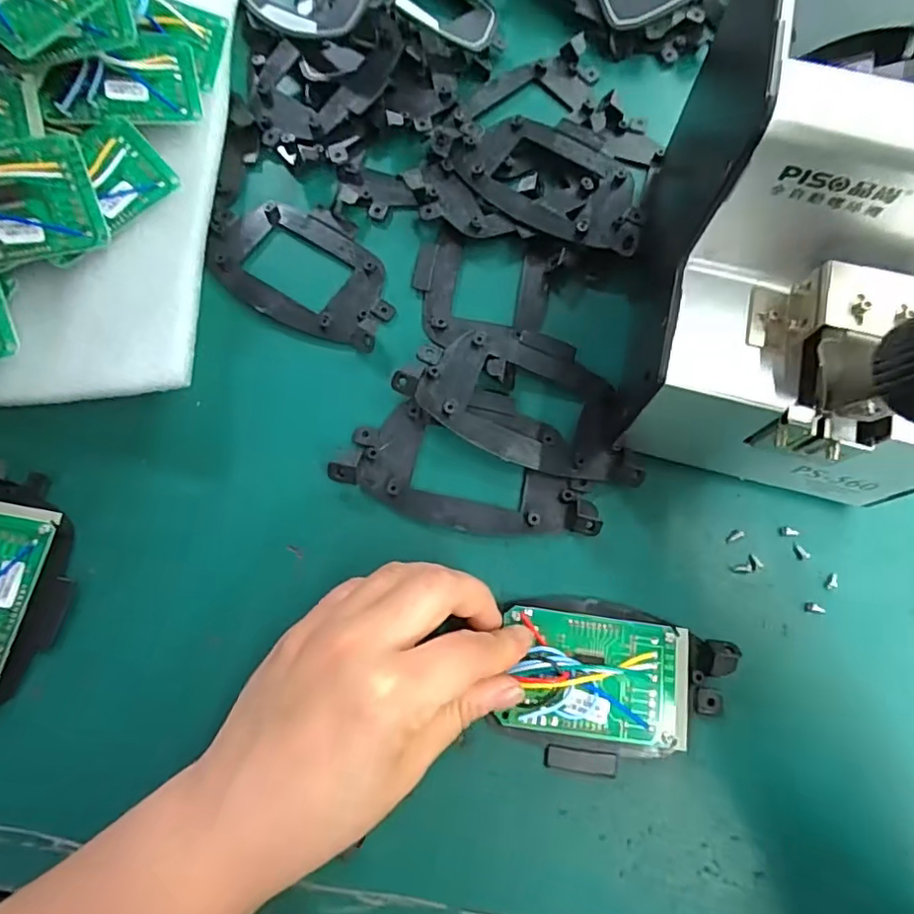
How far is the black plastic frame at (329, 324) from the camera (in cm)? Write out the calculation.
Edges: (220, 225), (392, 317)
Physical size ≈ 10.6 cm
Size in pixels = √((392 − 220)² + (317 − 225)²) = 195 px
Focal length ≈ 580 px
Distance = focal length × physical size / size in pixels = 580 × 10.6 / 195 = 31.5 cm
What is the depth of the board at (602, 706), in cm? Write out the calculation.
Edges: (495, 715), (688, 715)
Physical size ≈ 8.3 cm
Size in pixels = 688 − 495 = 193 px
Distance = focal length × physical size / size in pixels = 580 × 8.3 / 193 = 24.9 cm
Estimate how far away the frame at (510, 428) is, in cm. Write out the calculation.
Edges: (415, 401), (623, 454)
Physical size ≈ 10.6 cm
Size in pixels = √((623 − 415)² + (454 − 401)²) = 215 px
Distance = focal length × physical size / size in pixels = 580 × 10.6 / 215 = 28.6 cm
